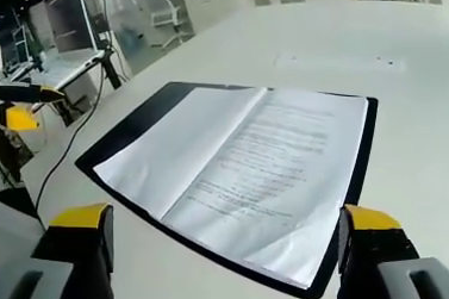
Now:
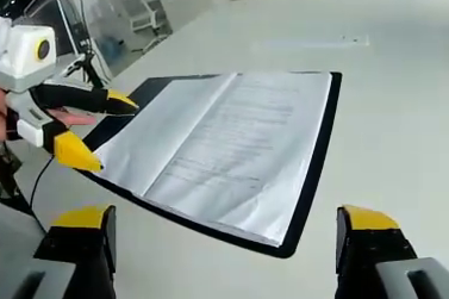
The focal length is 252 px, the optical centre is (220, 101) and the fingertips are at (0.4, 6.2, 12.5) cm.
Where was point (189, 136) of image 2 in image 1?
[215, 156]
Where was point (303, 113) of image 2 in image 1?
[338, 143]
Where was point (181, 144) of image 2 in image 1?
[205, 165]
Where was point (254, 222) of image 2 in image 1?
[284, 263]
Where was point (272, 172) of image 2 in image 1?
[305, 209]
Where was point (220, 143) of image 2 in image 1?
[249, 168]
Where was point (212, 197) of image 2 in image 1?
[240, 230]
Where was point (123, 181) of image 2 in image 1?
[139, 199]
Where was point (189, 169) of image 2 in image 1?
[214, 195]
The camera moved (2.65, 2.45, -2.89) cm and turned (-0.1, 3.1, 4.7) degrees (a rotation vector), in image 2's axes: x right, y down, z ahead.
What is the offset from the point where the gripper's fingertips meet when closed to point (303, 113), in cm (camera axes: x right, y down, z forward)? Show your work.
Same point in image 1: (338, 143)
Lens distortion: too large to triangulate
Estimated depth ≈ 33.6 cm
Right of the camera ≈ 11.5 cm
Down from the camera ≈ 1.7 cm
Offset = (right, down, depth) - fingertips = (11.5, 1.7, 33.6) - (0.4, 6.2, 12.5) = (11.1, -4.5, 21.1) cm
Would the fingertips close on that exact spot? no
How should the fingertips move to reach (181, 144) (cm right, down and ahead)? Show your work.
Same point in image 1: (205, 165)
Lens distortion: small
With the camera's turn undone = (205, 165) rotated by (0.1, -3.1, -4.7) degrees = (197, 166)
Parallax in y = 166 - 144 = 22 px
Pixels from centre = 166 - 101 = 65 px
Depth = (focal length × move down - pixels from centre × move ahead) / parallax = (252 × 2.45 - 65 × (-2.89)) / 22 = (617.4 - (-187.85)) / 22 = 805.25 / 22 = 36.6 cm
Right of the camera ≈ -5.7 cm
Down from the camera ≈ 6.4 cm
Offset = (right, down, depth) - fingertips = (-5.7, 6.4, 36.6) - (0.4, 6.2, 12.5) = (-6.1, 0.2, 24.1) cm
Would the fingertips close on that exact spot? no
